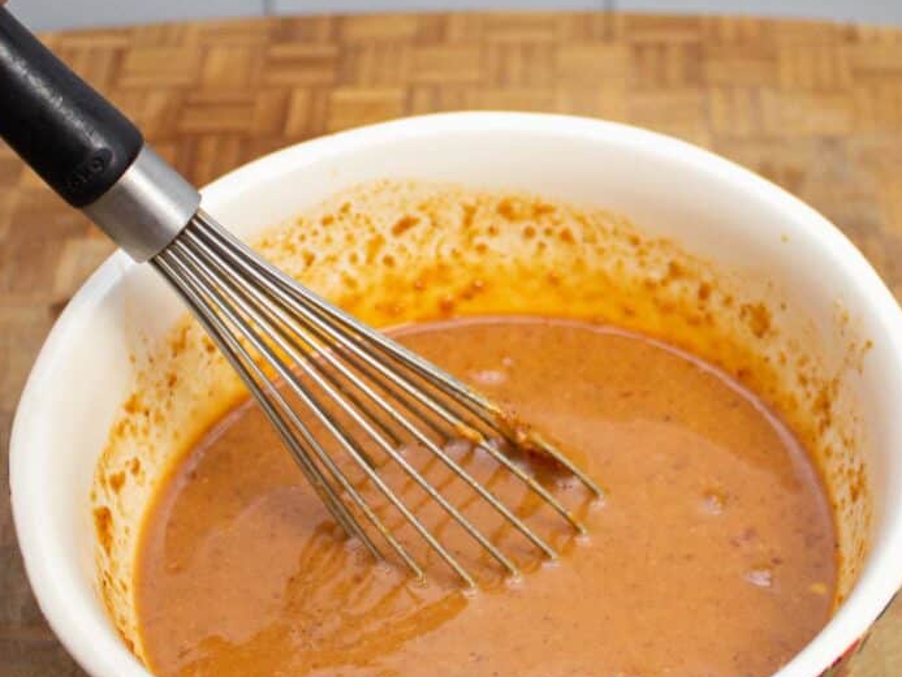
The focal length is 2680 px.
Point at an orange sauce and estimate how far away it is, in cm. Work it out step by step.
Position in the image: (542, 634)
Opposite edges: (142, 634), (829, 509)
Size in pixels = √((829 - 142)² + (634 - 509)²) = 698 px
Physical size ≈ 12.2 cm
Distance from the camera = focal length × physical size / size in pixels = 2680 × 12.2 / 698 = 46.8 cm
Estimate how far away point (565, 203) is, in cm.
51.4
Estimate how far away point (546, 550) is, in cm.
46.8
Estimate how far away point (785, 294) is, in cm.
48.8
